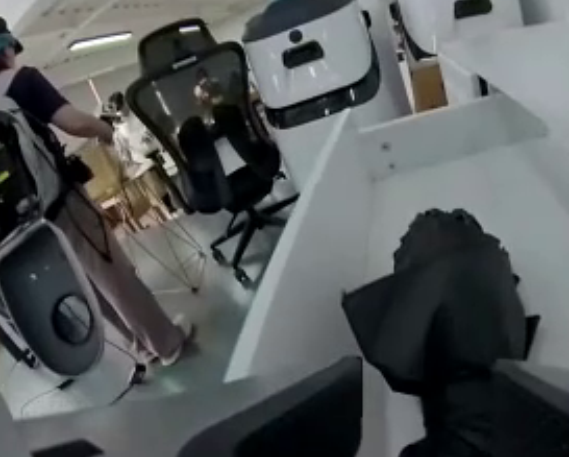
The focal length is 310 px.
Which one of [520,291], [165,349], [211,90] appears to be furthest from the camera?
[165,349]

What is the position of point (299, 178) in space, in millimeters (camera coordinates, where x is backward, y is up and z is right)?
(-1572, 241, 64)

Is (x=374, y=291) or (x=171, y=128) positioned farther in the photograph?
(x=171, y=128)

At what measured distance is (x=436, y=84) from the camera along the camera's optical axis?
0.917 m

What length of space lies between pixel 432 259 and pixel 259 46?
53.37 inches

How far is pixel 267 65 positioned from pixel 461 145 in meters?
1.113

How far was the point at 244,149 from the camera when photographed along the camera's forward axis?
4.909ft

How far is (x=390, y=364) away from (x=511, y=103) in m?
0.407

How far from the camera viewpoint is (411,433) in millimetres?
174

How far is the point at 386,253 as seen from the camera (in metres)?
0.327

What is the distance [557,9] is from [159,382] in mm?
2491

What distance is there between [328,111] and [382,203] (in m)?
1.022

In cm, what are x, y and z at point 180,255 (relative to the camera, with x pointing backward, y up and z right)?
(-262.3, -20.7, -80.8)

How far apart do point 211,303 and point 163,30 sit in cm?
136.7

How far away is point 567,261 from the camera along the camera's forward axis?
0.188m

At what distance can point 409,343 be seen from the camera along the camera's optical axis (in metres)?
0.145

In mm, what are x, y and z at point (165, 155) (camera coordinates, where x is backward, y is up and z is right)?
(-1645, 344, -598)

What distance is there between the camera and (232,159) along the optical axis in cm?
149.3

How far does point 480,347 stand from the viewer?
13.4 centimetres

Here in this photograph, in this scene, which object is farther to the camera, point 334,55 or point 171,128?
point 171,128

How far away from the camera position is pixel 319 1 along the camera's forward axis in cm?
115.3

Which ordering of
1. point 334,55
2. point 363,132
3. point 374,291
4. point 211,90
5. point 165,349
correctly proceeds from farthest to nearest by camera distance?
point 165,349, point 211,90, point 334,55, point 363,132, point 374,291

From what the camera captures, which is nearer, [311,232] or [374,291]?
[374,291]
